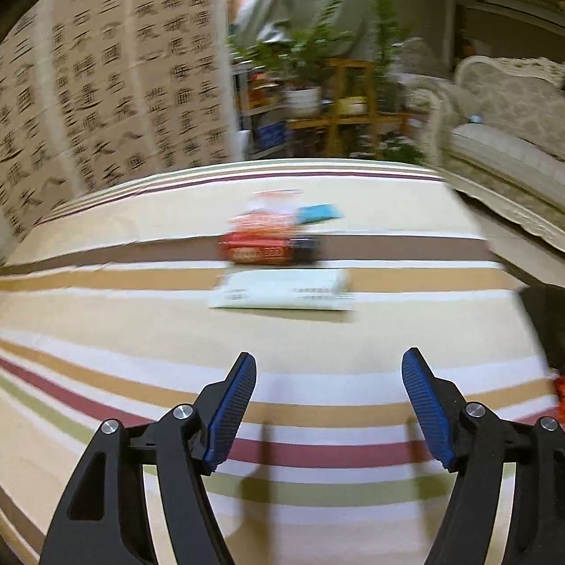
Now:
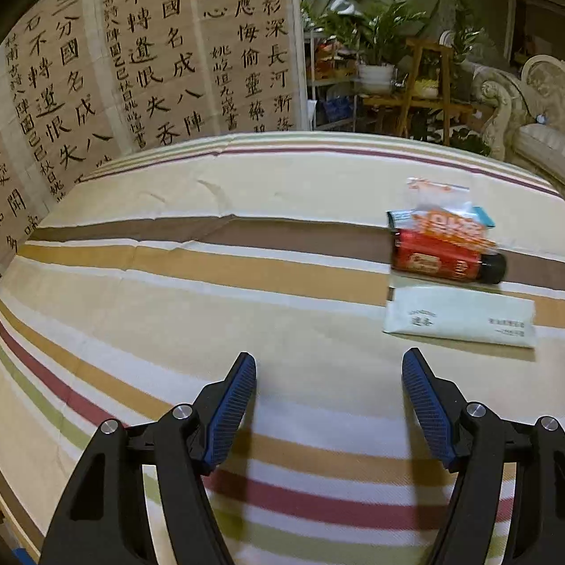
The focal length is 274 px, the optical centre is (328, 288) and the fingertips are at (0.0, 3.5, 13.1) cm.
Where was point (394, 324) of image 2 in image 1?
[215, 301]
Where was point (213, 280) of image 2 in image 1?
[117, 287]
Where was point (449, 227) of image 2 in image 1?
[263, 223]
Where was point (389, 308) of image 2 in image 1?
[214, 291]
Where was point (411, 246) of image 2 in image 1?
[232, 243]
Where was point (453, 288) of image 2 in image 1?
[266, 270]
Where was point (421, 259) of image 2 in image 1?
[240, 252]
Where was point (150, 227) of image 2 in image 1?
[82, 257]
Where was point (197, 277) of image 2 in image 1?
[108, 287]
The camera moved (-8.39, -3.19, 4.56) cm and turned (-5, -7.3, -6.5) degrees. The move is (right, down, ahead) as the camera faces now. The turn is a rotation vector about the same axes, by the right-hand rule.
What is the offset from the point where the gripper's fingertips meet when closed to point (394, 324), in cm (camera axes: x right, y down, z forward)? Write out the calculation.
Match in image 1: (215, 301)
Lens distortion: small
Without the rotation = (215, 301) rotated by (5, 7.3, 6.5) degrees = (254, 267)
Disparity in x = 254 - 394 = -140 px
Pixels from centre = 254 - 328 = -74 px
Depth = (focal length × move right - pixels from centre × move ahead) / disparity = (274 × (-8.39) - (-74) × 4.56) / (-140) = (-2298.86 - (-337.44)) / (-140) = -1961.42 / (-140) = 14.0 cm
Right of the camera = (x - centre x) × depth / focal length = (394 - 328) × 14.0 / 274 = 3.4 cm
Down from the camera = (y - centre y) × depth / focal length = (324 - 288) × 14.0 / 274 = 1.8 cm
Offset = (right, down, depth) - fingertips = (3.4, 1.8, 14.0) - (0.0, 3.5, 13.1) = (3.4, -1.7, 0.9) cm
Would the fingertips close on that exact spot? maybe
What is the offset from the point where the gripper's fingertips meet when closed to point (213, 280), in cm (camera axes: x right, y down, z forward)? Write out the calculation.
Match in image 1: (117, 287)
Lens distortion: too large to triangulate
Depth by eye ≈ 15.6 cm
Right of the camera ≈ -7.0 cm
Down from the camera ≈ -0.5 cm
Offset = (right, down, depth) - fingertips = (-7.0, -0.5, 15.6) - (0.0, 3.5, 13.1) = (-7.0, -4.0, 2.5) cm
Would the fingertips close on that exact spot? no
